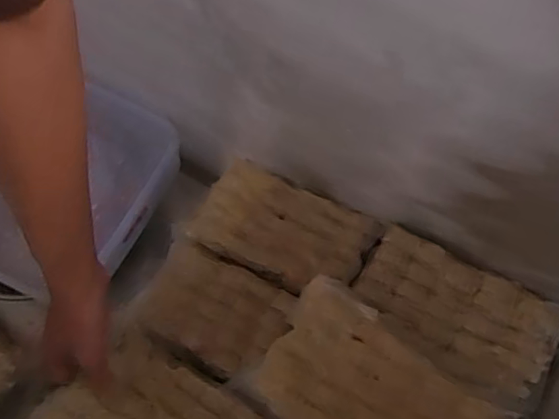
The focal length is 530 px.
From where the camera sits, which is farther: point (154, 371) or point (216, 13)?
point (154, 371)

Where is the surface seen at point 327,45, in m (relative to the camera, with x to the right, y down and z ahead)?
(0.037, -0.126, 0.405)

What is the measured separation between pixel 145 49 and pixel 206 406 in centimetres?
38.6

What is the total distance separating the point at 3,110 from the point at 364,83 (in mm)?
259

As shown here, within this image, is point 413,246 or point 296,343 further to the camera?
point 413,246

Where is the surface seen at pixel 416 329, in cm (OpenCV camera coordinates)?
(14.7, 13.0, 56.6)

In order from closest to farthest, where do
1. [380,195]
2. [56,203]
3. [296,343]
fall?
[56,203]
[296,343]
[380,195]

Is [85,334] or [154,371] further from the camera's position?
[154,371]

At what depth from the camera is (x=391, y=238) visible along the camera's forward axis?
61.5cm

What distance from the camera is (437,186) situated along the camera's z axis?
503mm

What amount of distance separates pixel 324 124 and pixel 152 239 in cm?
51.2

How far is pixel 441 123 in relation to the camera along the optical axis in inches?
16.29

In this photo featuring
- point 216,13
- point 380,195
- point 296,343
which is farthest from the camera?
point 380,195

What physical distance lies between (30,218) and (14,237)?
307mm

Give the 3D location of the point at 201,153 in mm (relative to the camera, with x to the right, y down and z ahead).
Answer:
(-110, -80, 743)

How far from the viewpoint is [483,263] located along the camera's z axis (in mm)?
587

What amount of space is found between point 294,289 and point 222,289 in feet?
0.28

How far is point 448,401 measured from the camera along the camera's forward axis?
466 mm

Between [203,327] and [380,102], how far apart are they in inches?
12.89

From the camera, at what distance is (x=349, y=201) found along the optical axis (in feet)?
2.10

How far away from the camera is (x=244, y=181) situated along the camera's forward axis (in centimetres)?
67.7

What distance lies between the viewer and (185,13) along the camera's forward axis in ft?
1.60

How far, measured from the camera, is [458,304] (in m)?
0.58
